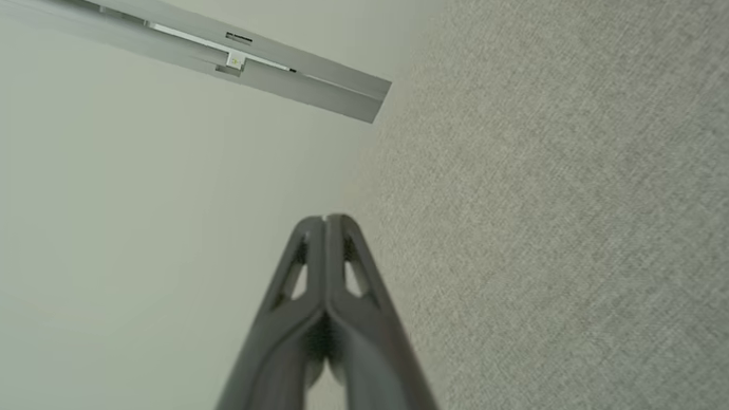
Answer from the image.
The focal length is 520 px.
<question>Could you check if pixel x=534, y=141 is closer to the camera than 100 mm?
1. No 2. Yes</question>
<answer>1.</answer>
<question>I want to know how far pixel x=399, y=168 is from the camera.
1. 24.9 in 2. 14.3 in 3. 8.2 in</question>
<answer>2.</answer>
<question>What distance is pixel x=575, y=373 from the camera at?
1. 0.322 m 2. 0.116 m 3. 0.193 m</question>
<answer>3.</answer>
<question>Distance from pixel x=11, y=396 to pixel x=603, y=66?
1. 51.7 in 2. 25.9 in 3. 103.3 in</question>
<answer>1.</answer>
